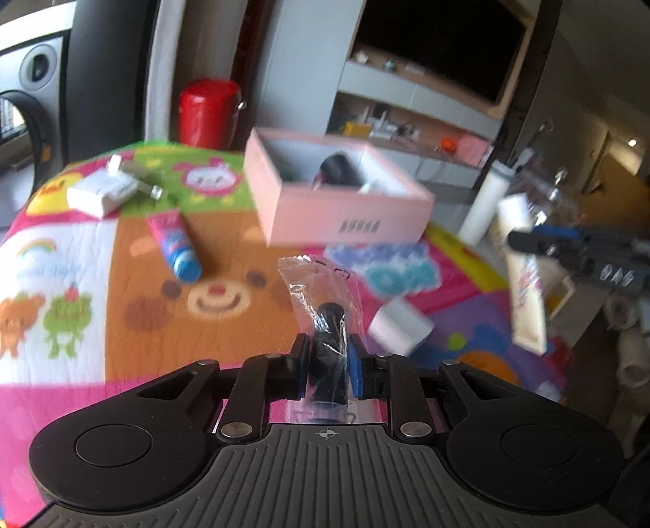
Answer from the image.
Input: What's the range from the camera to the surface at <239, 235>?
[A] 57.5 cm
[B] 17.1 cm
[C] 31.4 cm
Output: C
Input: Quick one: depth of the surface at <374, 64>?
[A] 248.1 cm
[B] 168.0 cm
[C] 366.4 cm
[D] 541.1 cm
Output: B
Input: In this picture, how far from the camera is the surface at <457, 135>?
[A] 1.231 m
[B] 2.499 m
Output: B
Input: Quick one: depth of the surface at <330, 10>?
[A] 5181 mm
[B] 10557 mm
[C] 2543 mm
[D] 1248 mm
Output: D
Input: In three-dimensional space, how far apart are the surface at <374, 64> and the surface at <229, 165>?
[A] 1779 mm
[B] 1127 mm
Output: A
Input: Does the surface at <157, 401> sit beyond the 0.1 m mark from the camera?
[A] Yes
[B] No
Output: B
